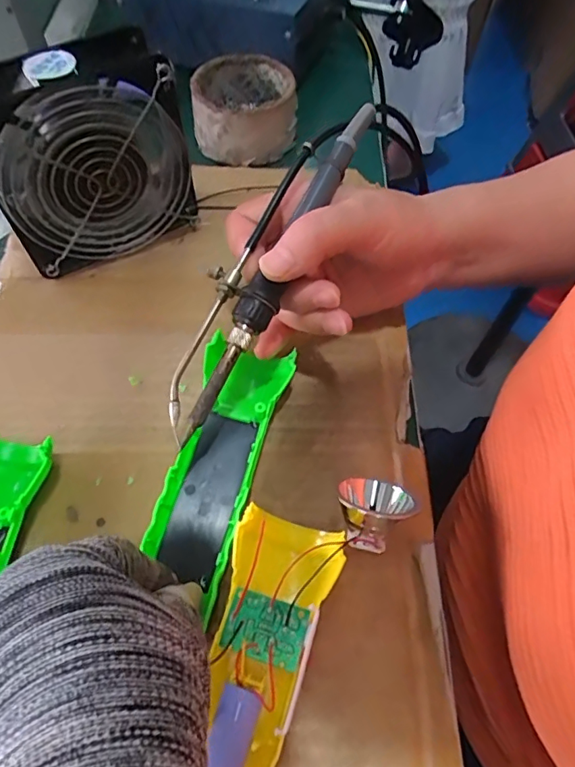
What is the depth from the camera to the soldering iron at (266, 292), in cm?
26.5
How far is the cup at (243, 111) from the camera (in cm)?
43.0
